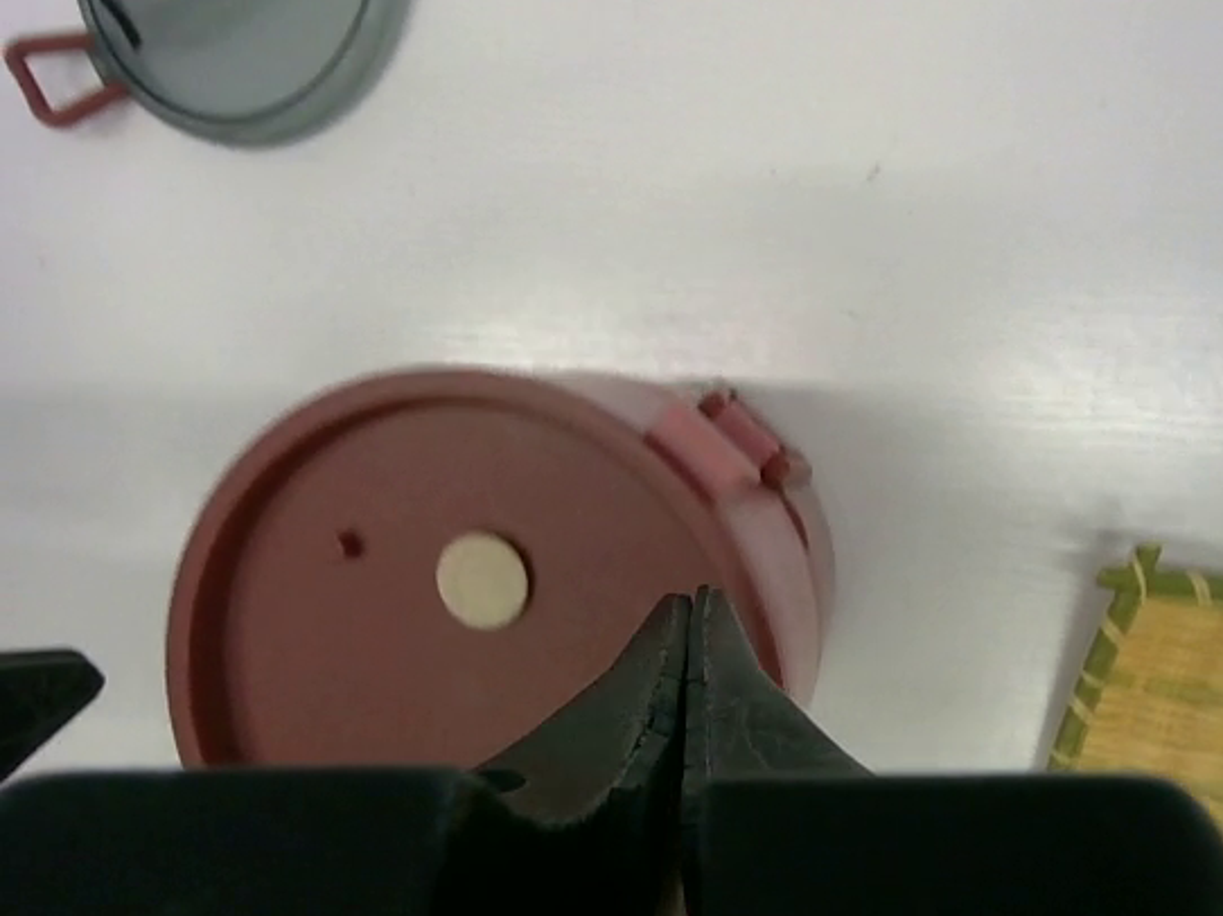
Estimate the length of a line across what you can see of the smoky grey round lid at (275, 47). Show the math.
Actual size ≈ 12.0 cm
Edges: (98, 47), (391, 47)
Size in pixels = 391 − 98 = 293 px
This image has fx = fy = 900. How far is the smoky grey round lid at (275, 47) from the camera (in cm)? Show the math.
Depth = focal length × actual size ÷ size in pixels = 900 × 12.0 ÷ 293 = 36.9 cm
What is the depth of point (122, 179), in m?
0.376
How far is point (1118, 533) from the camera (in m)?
0.315
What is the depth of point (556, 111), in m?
0.336
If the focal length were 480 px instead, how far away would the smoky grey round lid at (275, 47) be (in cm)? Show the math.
Depth = focal length × actual size ÷ size in pixels = 480 × 12.0 ÷ 293 = 19.7 cm
